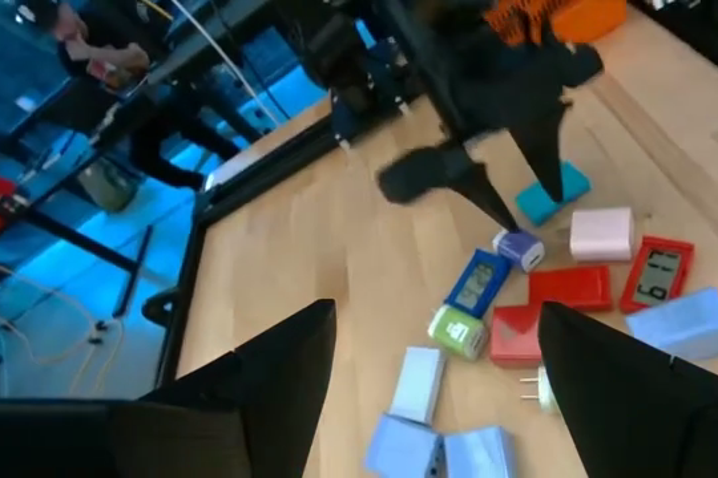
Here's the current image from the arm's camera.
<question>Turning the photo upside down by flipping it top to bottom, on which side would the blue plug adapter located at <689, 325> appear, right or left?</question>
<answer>right</answer>
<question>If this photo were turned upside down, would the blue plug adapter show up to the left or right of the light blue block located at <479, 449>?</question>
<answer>left</answer>
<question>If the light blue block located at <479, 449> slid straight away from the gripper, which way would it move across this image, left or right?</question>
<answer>right</answer>
